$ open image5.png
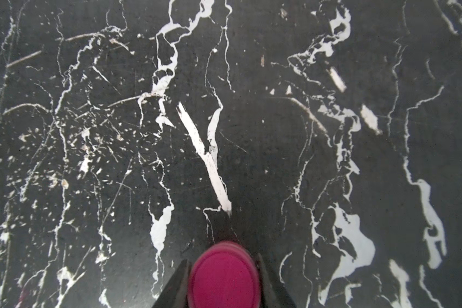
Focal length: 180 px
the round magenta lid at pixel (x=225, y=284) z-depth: 7.8 centimetres
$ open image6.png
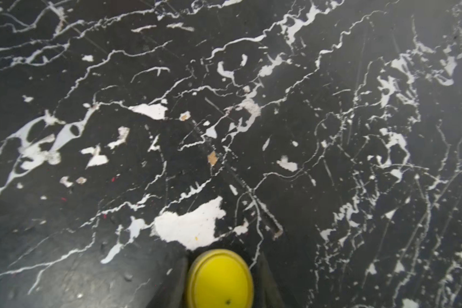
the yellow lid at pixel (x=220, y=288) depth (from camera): 8.4 centimetres
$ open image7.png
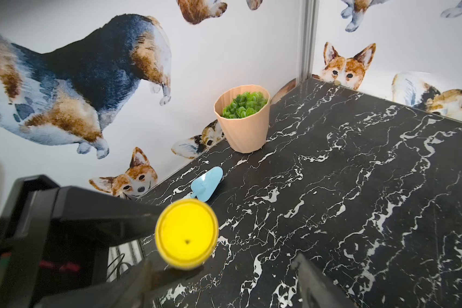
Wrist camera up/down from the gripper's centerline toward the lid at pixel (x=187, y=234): up
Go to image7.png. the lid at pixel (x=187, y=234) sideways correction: 1.9 centimetres left
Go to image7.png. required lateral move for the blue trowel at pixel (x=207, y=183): left
